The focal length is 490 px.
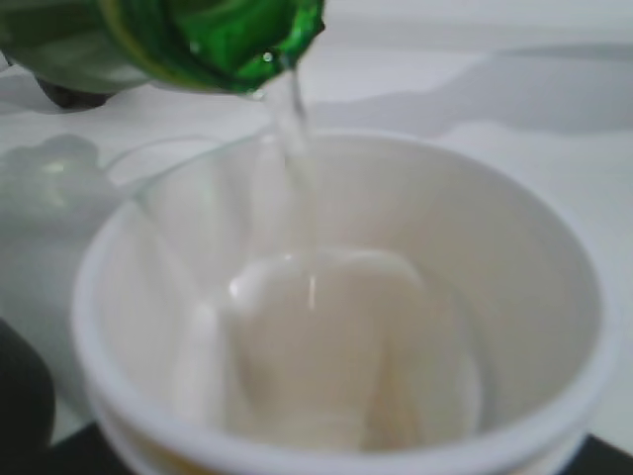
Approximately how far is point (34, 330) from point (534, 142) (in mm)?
257

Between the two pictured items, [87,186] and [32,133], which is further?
[32,133]

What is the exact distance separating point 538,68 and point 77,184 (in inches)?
11.65

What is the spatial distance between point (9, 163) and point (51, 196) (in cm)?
5.5

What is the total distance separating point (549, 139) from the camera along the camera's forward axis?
0.874 feet

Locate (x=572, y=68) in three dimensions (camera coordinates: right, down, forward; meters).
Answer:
(0.166, -0.099, 0.320)

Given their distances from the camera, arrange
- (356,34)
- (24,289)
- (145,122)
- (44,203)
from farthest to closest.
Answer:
(356,34) → (145,122) → (44,203) → (24,289)

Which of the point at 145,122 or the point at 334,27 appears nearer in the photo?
the point at 145,122

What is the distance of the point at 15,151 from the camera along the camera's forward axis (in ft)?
1.015

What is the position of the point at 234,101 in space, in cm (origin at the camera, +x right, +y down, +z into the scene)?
(-5.6, -8.2, 33.2)

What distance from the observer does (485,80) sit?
32.0cm

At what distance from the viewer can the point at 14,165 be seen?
11.71 inches

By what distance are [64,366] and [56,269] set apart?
0.187 feet

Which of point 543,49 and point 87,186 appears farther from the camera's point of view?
point 543,49

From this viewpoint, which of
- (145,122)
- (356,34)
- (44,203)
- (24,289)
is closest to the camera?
(24,289)

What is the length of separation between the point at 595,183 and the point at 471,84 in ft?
0.370

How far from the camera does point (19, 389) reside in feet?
0.503

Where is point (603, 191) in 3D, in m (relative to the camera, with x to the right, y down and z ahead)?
(0.136, -0.014, 0.232)

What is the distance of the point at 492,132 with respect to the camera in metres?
0.277

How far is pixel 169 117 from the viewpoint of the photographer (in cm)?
32.4

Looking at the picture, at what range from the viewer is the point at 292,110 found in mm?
319

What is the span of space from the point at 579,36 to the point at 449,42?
0.089m

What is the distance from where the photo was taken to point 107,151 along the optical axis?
29.9 cm
